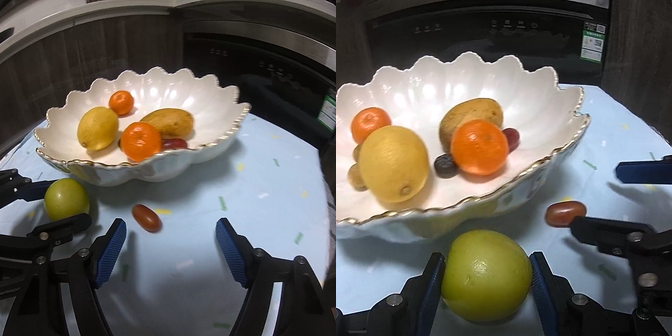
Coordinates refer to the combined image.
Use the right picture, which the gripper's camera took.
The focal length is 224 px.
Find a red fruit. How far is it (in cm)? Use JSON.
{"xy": [566, 213], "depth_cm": 15.1}
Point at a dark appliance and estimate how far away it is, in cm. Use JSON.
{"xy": [489, 34], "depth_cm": 37.6}
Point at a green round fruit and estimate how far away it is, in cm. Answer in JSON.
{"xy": [487, 276], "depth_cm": 9.1}
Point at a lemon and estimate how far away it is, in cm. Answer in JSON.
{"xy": [395, 163], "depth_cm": 13.5}
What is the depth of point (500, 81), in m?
0.250
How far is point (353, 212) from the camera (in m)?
0.152
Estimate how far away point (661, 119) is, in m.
0.370
